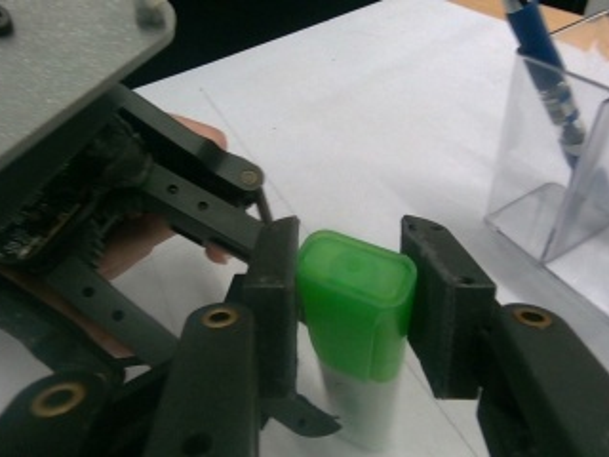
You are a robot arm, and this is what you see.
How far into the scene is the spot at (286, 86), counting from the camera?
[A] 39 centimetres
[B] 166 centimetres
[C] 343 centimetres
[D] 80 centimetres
A
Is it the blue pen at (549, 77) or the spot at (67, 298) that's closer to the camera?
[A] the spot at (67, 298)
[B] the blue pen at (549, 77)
A
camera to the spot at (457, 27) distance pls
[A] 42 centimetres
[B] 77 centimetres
A
